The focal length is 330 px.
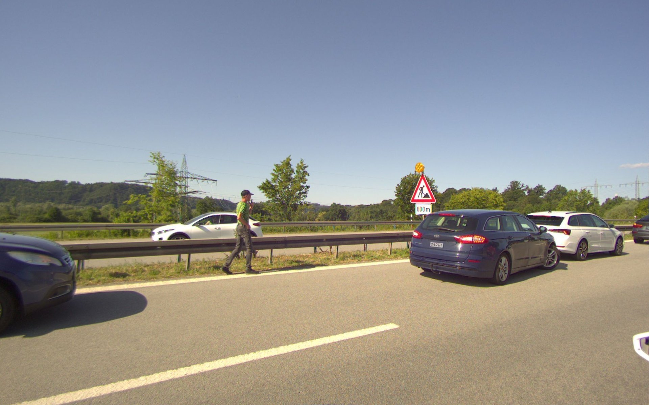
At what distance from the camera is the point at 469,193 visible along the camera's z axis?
50277mm

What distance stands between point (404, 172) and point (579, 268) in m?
36.6

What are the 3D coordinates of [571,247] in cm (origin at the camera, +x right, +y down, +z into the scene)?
(731, 122, 995)

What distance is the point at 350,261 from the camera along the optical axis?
8814 millimetres

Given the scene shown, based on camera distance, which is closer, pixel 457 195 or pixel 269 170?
pixel 269 170

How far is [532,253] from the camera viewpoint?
25.3 ft

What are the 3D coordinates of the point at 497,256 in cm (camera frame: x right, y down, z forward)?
(334, 97, 653)

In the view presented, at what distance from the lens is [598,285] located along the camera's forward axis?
666 cm

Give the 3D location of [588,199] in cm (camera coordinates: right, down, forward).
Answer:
(5011, -91, 6373)

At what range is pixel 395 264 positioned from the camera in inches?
333

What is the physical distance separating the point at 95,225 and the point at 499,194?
4647 centimetres

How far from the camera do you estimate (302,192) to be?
29583 millimetres

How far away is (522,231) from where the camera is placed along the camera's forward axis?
760cm

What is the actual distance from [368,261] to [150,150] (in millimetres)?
19856

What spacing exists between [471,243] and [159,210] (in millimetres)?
20948

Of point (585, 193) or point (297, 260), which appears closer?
point (297, 260)

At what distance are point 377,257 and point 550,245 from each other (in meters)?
4.39

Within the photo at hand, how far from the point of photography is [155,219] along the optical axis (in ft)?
75.4

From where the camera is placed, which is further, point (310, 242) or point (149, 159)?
point (149, 159)

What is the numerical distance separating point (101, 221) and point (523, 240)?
18897 millimetres

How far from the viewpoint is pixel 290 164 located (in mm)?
30782

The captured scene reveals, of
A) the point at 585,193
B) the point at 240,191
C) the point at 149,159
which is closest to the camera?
the point at 240,191

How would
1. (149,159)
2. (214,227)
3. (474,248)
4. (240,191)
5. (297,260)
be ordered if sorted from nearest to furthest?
(474,248), (240,191), (297,260), (214,227), (149,159)
